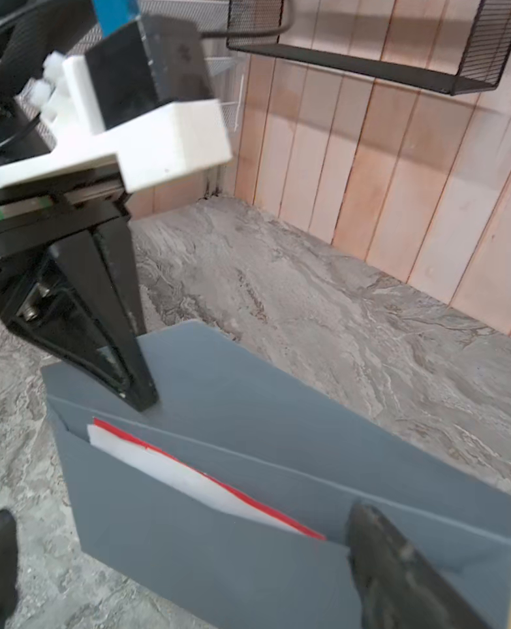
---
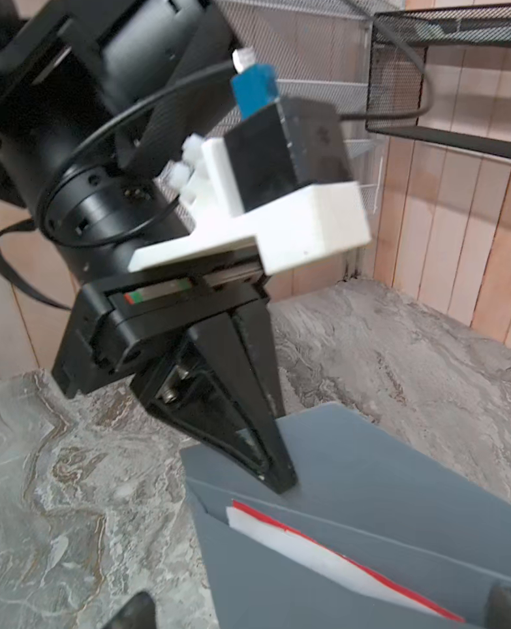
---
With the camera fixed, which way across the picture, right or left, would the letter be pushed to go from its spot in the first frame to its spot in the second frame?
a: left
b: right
b
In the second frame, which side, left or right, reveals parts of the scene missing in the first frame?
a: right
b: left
b
